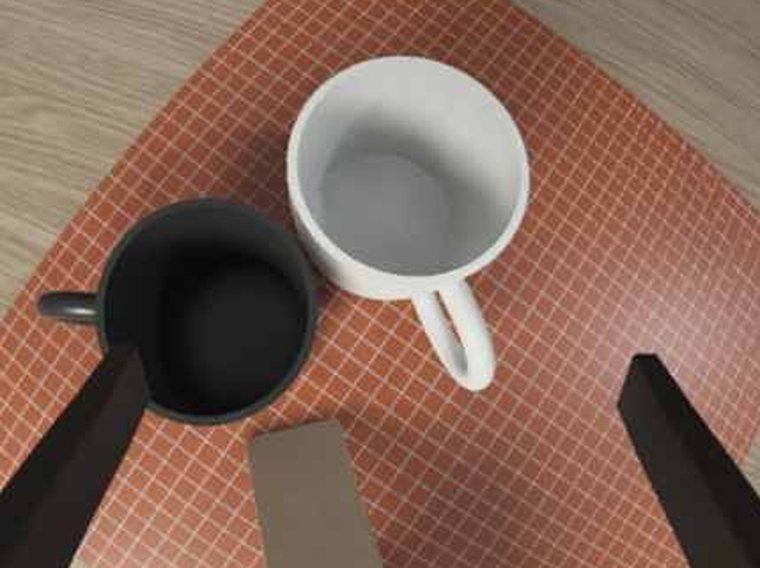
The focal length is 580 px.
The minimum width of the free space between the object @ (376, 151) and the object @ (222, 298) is 0.2 inches.
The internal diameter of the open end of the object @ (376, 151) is 3.1 inches.
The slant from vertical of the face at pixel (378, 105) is 3°.
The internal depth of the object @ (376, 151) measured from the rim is 3.0 inches.
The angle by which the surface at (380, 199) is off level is 0°.
